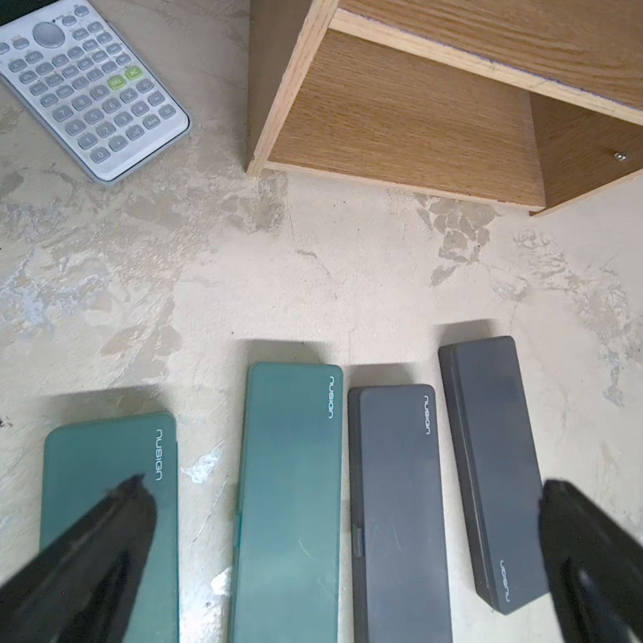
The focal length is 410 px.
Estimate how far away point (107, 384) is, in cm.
26.0
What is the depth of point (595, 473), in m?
0.403
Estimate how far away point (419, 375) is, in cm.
34.9
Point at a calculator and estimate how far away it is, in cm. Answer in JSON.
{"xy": [52, 54], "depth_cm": 27.3}
